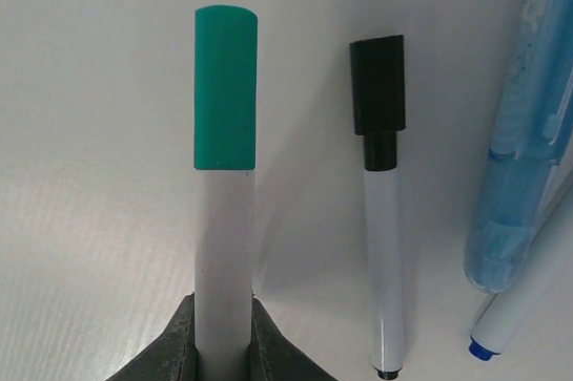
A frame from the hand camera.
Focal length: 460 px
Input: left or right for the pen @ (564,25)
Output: Easy: right.
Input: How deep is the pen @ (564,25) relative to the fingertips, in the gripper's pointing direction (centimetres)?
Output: Something like 1.2 centimetres.
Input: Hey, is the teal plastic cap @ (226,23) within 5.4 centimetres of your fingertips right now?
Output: no
